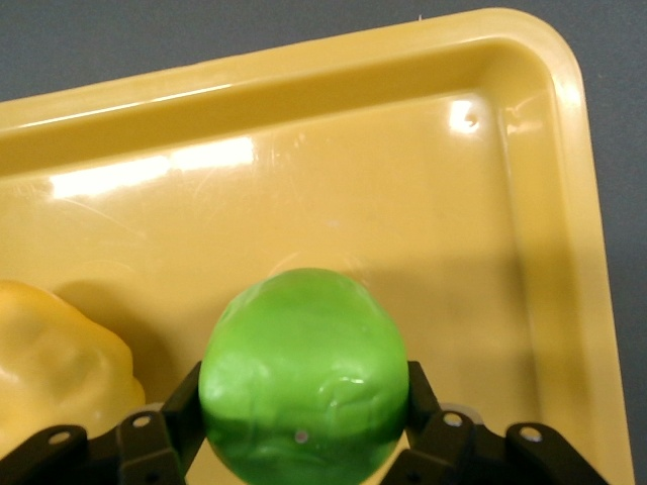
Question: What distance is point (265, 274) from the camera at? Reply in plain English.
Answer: 19.2 centimetres from the camera.

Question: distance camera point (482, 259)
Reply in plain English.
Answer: Estimated at 19.0 centimetres.

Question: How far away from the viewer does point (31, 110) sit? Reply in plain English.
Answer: It's 15.8 centimetres away.

